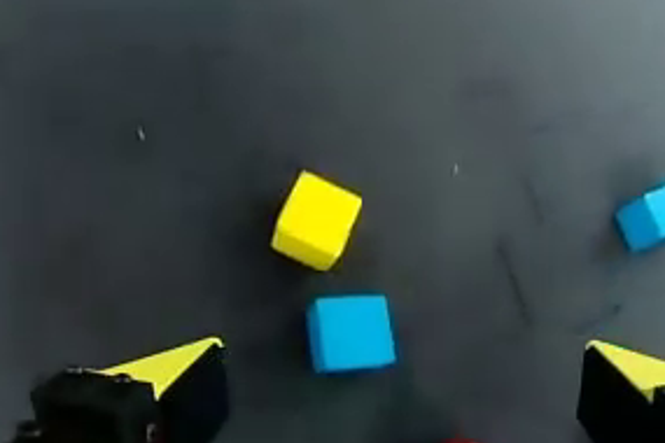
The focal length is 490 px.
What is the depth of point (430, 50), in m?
0.317
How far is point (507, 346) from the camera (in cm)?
24.1
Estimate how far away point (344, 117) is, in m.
0.271
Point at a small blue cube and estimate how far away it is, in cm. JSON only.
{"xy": [348, 332], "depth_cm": 19.1}
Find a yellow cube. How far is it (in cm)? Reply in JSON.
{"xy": [316, 218], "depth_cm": 20.9}
